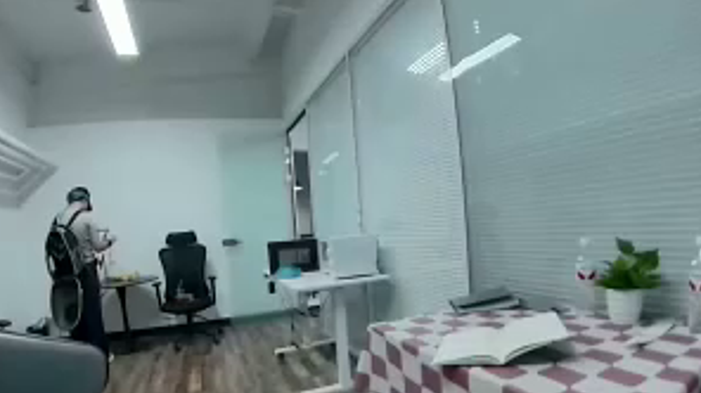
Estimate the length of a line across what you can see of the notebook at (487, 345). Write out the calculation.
True size ≈ 29.2 cm
Endpoints: (433, 356), (566, 330)
Apparent size = sqrt((566 - 433)^2 + (356 - 330)^2) = 136 px
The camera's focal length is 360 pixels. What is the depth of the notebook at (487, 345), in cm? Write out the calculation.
Depth = focal length * true size / apparent size = 360 * 29.2 / 136 = 77.3 cm
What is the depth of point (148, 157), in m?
3.70
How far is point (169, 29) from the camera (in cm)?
333.0
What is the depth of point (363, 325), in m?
2.70
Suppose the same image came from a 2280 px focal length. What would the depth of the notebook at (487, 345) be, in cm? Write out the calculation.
Depth = focal length * true size / apparent size = 2280 * 29.2 / 136 = 489.5 cm
